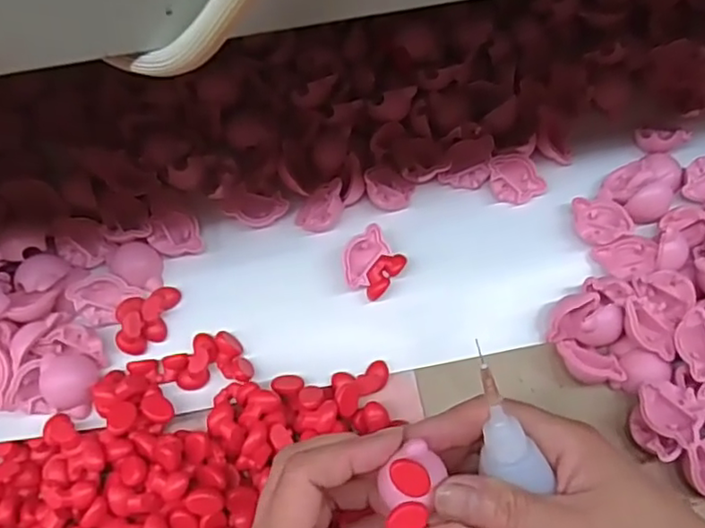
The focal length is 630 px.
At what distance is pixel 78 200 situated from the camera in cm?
37.6

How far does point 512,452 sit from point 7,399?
256 millimetres

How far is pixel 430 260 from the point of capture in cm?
37.3

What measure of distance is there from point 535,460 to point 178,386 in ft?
0.630

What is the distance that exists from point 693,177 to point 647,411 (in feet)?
0.480

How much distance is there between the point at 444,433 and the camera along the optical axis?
0.274 meters

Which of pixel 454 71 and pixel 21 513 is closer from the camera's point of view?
pixel 21 513

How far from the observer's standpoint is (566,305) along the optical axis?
347 mm

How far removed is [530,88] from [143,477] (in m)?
0.320

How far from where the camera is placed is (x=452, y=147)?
0.386 metres

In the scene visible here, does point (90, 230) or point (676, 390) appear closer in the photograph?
point (676, 390)

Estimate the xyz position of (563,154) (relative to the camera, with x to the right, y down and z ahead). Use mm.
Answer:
(132, -69, 389)

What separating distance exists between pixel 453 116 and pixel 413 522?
25.1cm

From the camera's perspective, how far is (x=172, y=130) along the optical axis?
0.399 meters

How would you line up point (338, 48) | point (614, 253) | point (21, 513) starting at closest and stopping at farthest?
point (21, 513) < point (614, 253) < point (338, 48)

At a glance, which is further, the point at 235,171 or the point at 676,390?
the point at 235,171

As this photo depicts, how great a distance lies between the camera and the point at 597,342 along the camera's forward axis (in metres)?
0.340

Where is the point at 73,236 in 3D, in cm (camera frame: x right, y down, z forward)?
(-16.2, -1.6, 36.8)

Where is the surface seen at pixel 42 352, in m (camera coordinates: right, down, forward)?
(-0.163, 0.047, 0.336)

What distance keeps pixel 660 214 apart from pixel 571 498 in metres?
0.189

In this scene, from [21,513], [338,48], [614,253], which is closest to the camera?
[21,513]

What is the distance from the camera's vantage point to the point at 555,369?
0.354 meters

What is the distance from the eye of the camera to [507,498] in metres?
0.249
